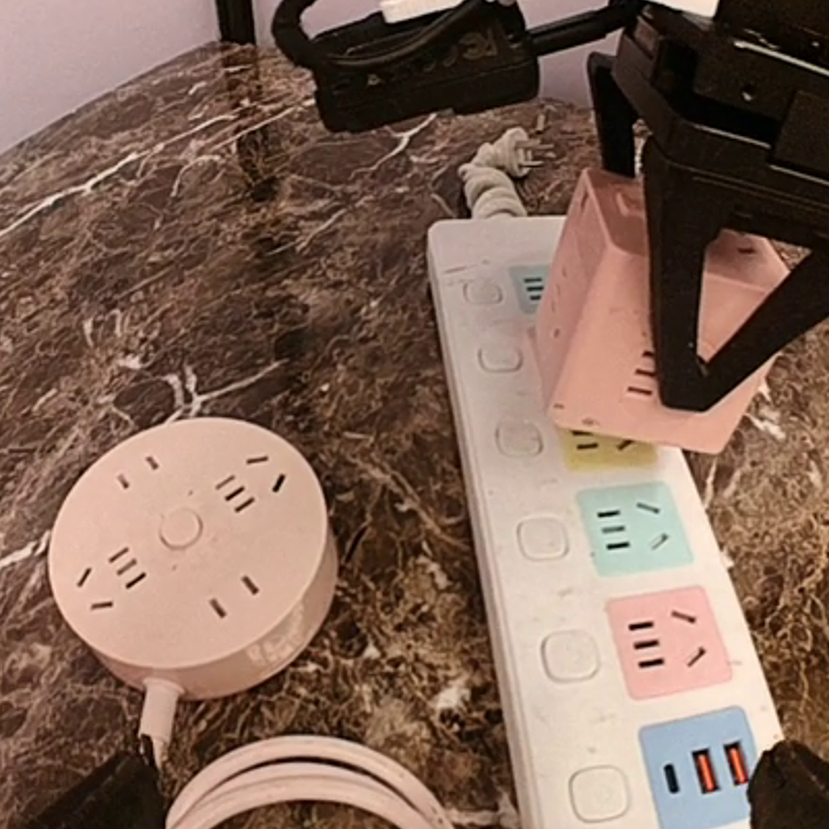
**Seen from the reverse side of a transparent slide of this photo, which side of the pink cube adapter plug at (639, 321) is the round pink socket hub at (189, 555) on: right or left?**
Right

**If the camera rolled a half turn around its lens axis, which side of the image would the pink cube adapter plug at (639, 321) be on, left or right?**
Left

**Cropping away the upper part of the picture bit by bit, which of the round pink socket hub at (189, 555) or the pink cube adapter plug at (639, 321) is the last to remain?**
The round pink socket hub

